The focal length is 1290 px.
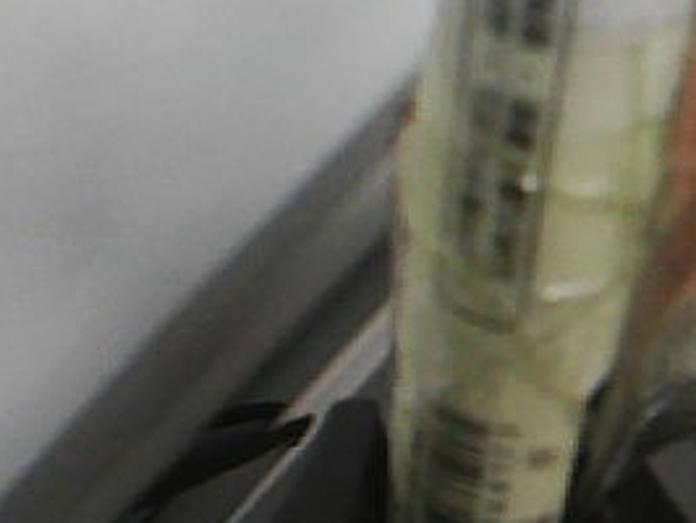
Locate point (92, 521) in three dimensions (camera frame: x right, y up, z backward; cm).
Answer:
(-4.2, -4.3, -22.8)

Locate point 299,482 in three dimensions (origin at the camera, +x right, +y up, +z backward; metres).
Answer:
(-0.003, -0.016, -0.099)

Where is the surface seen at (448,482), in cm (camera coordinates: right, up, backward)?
(0.7, -1.5, -9.2)

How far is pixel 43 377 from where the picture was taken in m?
0.209

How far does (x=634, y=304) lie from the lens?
8.5cm

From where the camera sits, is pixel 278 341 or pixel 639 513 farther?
pixel 278 341

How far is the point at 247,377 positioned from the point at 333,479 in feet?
0.416

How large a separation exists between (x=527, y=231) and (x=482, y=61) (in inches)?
0.44

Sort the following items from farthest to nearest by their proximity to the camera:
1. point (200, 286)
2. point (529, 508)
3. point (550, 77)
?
1. point (200, 286)
2. point (529, 508)
3. point (550, 77)

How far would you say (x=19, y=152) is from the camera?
0.183 meters

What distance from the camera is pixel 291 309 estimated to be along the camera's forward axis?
0.725 ft

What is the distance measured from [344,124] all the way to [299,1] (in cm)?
2.7

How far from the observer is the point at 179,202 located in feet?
0.664

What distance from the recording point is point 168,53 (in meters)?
0.185

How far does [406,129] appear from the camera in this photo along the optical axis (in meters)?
0.082

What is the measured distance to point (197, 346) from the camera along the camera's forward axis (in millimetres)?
220

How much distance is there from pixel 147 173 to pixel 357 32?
3.9 cm

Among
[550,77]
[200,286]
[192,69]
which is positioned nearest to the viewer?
[550,77]

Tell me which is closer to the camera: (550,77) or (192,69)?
(550,77)

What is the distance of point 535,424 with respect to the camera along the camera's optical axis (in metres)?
0.086

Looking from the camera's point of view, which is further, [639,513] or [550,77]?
[639,513]
